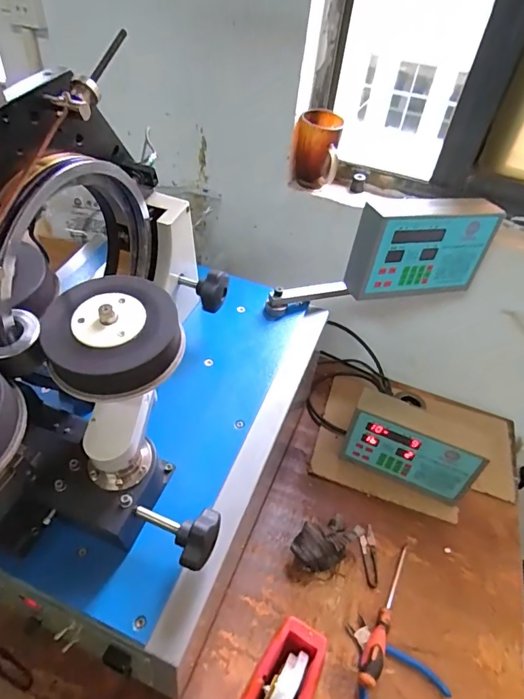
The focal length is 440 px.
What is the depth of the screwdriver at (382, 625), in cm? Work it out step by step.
Opposite edges: (404, 544), (364, 688)
Actual size across the line of sight ≈ 22.7 cm
Apparent size = √((404 − 364)² + (688 − 544)²) = 149 px
Distance from the camera = focal length × actual size ÷ apparent size = 440 × 22.7 ÷ 149 = 67.0 cm
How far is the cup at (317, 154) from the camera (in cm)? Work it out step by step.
Opposite edges: (322, 108), (308, 188)
Actual size across the line of sight ≈ 15.4 cm
Apparent size = √((322 − 308)² + (188 − 108)²) = 81 px
Distance from the camera = focal length × actual size ÷ apparent size = 440 × 15.4 ÷ 81 = 83.7 cm
